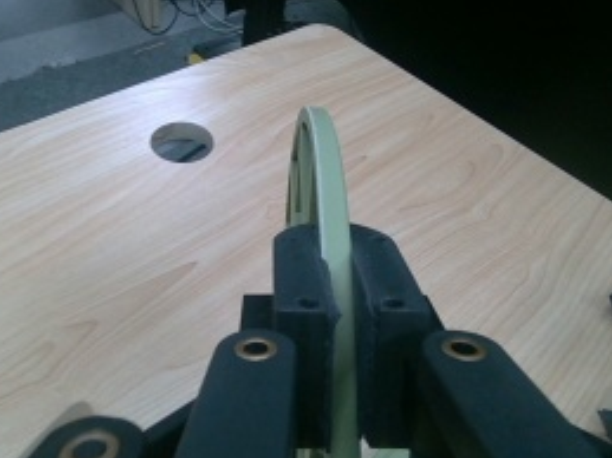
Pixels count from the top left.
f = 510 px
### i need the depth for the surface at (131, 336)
28.7 cm

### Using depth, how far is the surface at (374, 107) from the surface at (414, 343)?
42.1 cm

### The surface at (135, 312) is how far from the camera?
29.7 cm

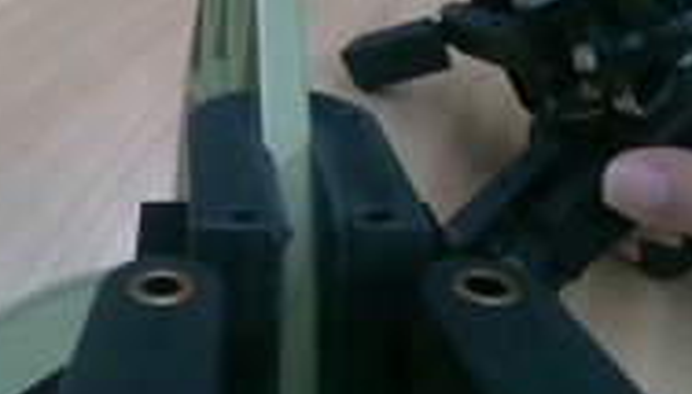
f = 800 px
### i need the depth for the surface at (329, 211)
8.6 cm

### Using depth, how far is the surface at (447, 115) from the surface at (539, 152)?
9.8 cm

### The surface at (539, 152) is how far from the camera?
26.3 cm

